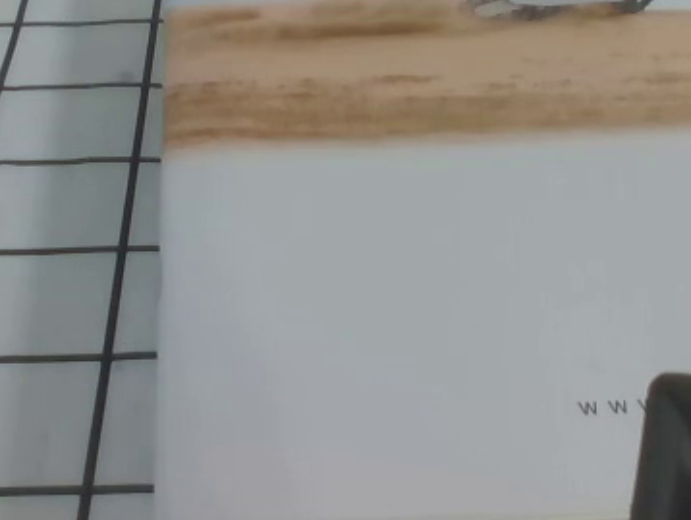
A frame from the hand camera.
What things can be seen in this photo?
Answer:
There is a mostly white printed sheet or booklet with a sandy picture, a dark grid of lines on a pale surface, and part of a black object at the lower right.
Give the depth of point (83, 136) relative to the camera. Answer in millimeters. A rough figure will do. Don't use digits.
Answer:
Three hundred sixty-four millimetres.
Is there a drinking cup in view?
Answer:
No, there is no drinking cup in view.
does the camera sit more than 120 millimetres from point (385, 348)
Write 1 for yes and 0 for no.
Answer:
1
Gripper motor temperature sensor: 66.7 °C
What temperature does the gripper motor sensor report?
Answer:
66.7 °C
Report the depth value at point (414, 43). Answer in millimeters. A rough figure will do. Don't use digits.
Answer:
Three hundred eleven millimetres.
Work out whether the desert-photo booklet seen at (448, 221) or point (317, 16) is the more distant one.
Answer:
Point (317, 16).
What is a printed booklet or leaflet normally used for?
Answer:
It is normally used for giving people information to read and pictures to look at.
